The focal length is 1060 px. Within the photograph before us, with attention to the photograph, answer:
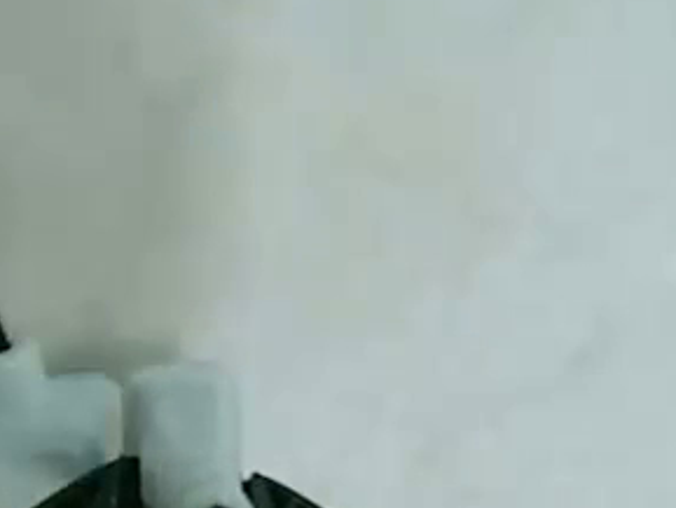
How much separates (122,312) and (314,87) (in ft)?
0.129

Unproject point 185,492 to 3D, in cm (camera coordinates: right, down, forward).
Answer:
(-1.8, 2.9, 12.7)

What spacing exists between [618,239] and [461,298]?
0.068 ft

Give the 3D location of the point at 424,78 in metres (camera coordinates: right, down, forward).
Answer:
(0.010, -0.021, 0.134)

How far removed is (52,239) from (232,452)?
0.037 meters

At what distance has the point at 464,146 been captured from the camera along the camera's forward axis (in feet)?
0.451

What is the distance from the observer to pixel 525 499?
158 millimetres

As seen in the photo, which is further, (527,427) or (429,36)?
(527,427)

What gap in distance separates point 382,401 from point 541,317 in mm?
24

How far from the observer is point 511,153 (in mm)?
138

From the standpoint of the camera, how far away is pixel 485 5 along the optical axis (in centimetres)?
13.2

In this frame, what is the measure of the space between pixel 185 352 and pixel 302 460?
24mm

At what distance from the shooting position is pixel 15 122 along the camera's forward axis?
132 millimetres

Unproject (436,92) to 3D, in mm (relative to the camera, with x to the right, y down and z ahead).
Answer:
(12, -19, 135)

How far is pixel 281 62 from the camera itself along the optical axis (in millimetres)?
132

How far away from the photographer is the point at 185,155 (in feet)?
0.444

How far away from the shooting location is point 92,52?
13.0 centimetres

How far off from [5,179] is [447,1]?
0.059 metres

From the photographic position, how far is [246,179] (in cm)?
13.7
